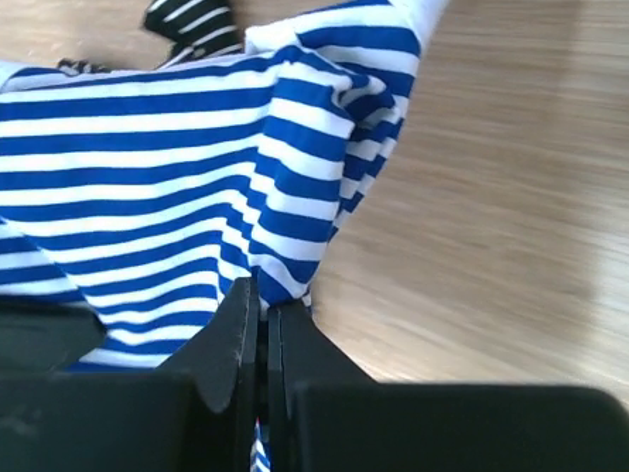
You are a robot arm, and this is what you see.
### Please tell me the depth of the surface at (96, 427) as seen from the camera.
A: 1.3 in
B: 0.3 in
C: 0.6 in
A

### How much further from the lens than the surface at (53, 435) is the surface at (512, 127)?
A: 3.8 in
B: 2.0 in
C: 7.3 in
D: 1.0 in
C

### How much more distant than the surface at (108, 113) is the surface at (484, 339)?
A: 2.4 in
B: 4.2 in
B

### How far is the surface at (533, 366) from where the picture was taken?
A: 9.5 in
B: 6.2 in
A

